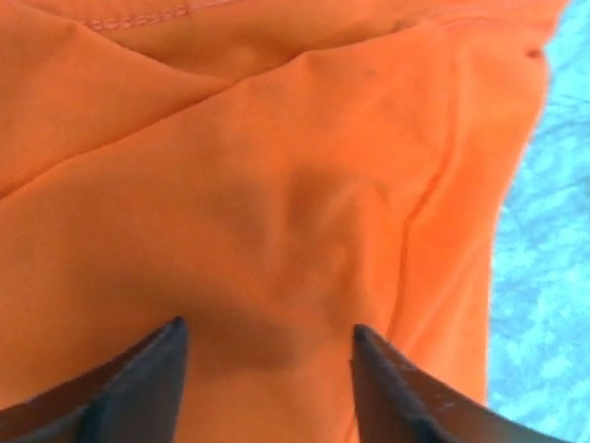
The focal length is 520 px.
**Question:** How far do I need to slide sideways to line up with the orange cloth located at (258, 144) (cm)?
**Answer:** Left by 0.3 centimeters.

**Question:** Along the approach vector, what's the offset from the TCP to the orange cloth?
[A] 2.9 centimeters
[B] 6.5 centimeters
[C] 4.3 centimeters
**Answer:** C

